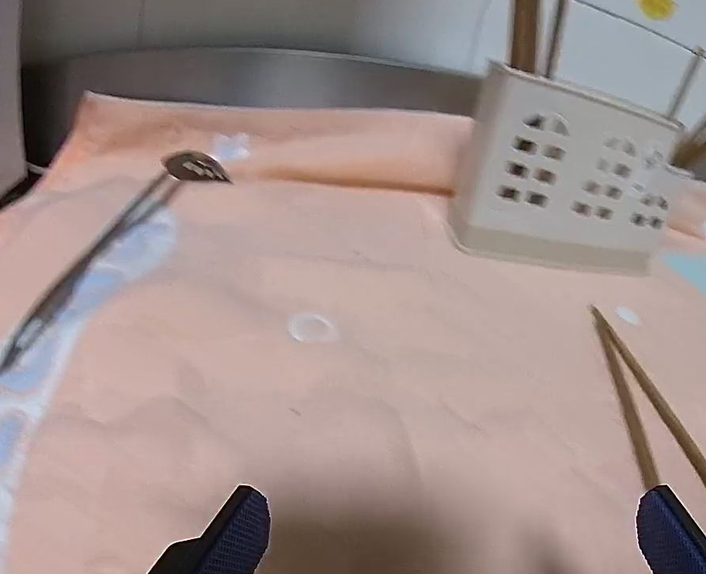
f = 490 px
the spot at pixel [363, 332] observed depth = 265 millimetres.
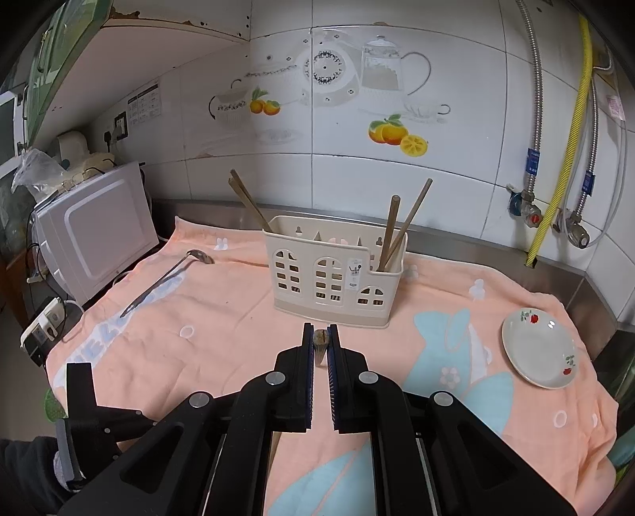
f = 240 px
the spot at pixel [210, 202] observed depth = 518 millimetres.
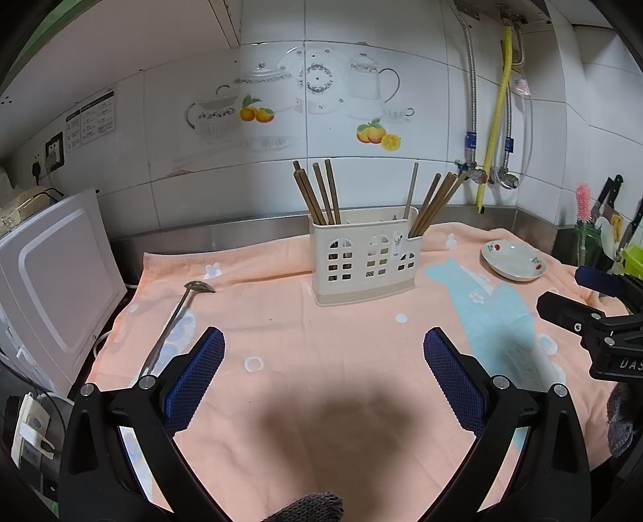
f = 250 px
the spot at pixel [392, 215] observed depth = 429 millimetres.
